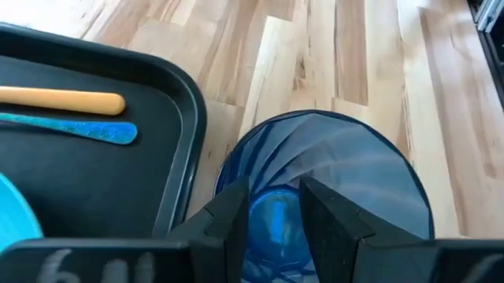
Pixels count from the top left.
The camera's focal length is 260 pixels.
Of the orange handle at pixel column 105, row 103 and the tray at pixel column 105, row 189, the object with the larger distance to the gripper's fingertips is the orange handle.
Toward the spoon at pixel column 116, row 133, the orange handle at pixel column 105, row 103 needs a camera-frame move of 1 centimetre to the right, 3 centimetres down and 0 centimetres back.
